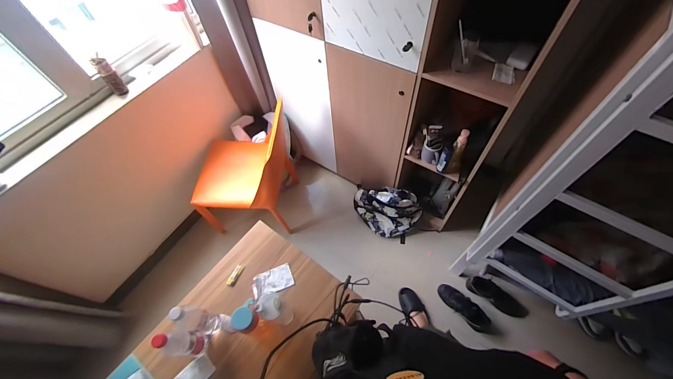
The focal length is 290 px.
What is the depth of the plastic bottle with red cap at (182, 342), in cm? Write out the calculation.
Edges: (150, 344), (208, 344)
Actual span ≈ 16.1 cm
Span in pixels = 208 − 150 = 58 px
Depth = focal length × actual span ÷ span in pixels = 290 × 16.1 ÷ 58 = 80.5 cm
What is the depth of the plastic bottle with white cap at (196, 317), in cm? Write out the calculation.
Edges: (168, 317), (217, 319)
Actual span ≈ 14.3 cm
Span in pixels = √((217 − 168)² + (319 − 317)²) = 49 px
Depth = focal length × actual span ÷ span in pixels = 290 × 14.3 ÷ 49 = 84.6 cm
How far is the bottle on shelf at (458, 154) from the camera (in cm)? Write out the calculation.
Edges: (464, 128), (451, 174)
Actual span ≈ 21.9 cm
Span in pixels = √((464 − 451)² + (174 − 128)²) = 48 px
Depth = focal length × actual span ÷ span in pixels = 290 × 21.9 ÷ 48 = 132.3 cm
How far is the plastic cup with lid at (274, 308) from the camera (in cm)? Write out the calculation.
Edges: (256, 311), (293, 311)
Actual span ≈ 10.9 cm
Span in pixels = 293 − 256 = 37 px
Depth = focal length × actual span ÷ span in pixels = 290 × 10.9 ÷ 37 = 85.4 cm
